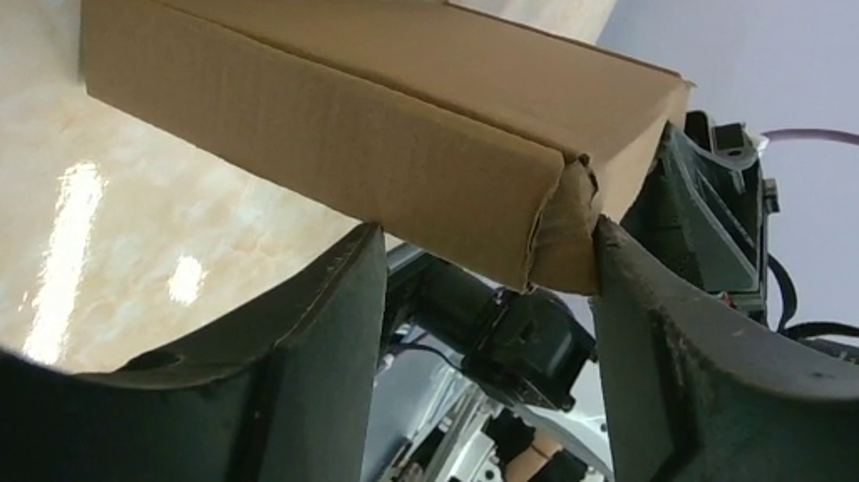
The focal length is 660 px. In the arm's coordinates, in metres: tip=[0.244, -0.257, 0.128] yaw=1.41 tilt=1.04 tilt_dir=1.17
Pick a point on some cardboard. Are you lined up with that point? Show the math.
Cardboard: at (481, 134)
Where the gripper would land, going straight down: (126, 30)
Error right in the image: about 0.009 m
Error up in the image: about 0.028 m, ignoring height (the point only appears below the landing spot because of the viewpoint)
Image right, in the arm's axes = (cos(yaw), sin(yaw)) = (cos(1.41), sin(1.41)) = (0.160, 0.987)
Image up, in the arm's axes = (-sin(yaw), cos(yaw)) = (-0.987, 0.160)
Move = error right * image right + error up * image up = 0.009 * (0.160, 0.987) + 0.028 * (-0.987, 0.160) = (-0.026, 0.013) m
Target = tip + move = (0.244, -0.257) + (-0.026, 0.013) = (0.218, -0.244) m
Distance to move = sqrt((-0.026)^2 + 0.013^2) = 0.029 m
Lined up (within 0.02 m)? 0.029 >= 0.02, so no
